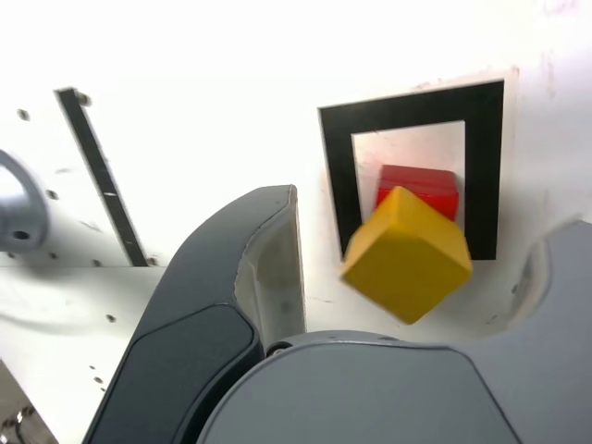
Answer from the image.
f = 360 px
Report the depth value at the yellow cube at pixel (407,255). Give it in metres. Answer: 0.151m
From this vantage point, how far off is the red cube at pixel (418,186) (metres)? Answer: 0.188m
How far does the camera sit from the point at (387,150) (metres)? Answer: 0.213m
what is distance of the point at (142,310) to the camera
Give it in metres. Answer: 0.342m
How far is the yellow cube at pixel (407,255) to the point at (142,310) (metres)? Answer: 0.279m
